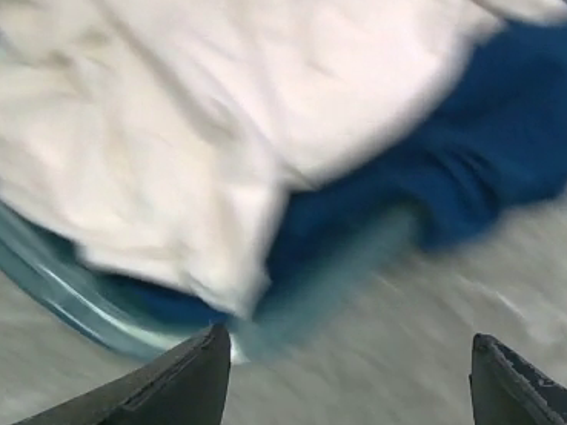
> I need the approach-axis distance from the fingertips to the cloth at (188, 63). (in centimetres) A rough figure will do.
16 cm
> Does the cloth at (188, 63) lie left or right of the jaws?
left
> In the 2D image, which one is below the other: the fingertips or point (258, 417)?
point (258, 417)
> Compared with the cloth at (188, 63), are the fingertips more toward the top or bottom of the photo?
bottom
